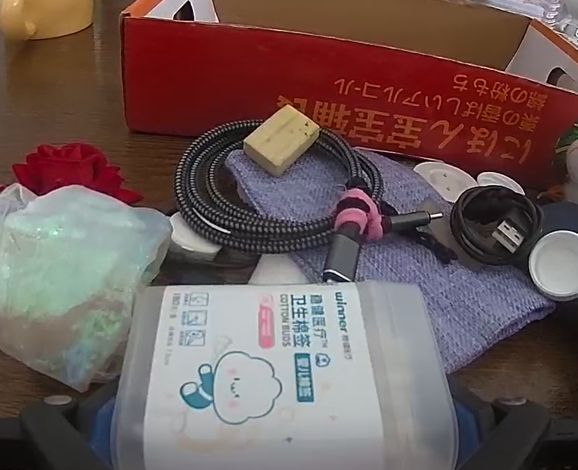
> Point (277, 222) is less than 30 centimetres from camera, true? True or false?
true
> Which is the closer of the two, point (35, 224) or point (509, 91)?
point (35, 224)
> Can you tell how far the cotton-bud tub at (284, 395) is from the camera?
11.4 centimetres
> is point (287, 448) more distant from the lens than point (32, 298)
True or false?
false
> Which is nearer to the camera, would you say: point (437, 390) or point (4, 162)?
point (437, 390)
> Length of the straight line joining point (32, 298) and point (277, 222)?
10.3 centimetres
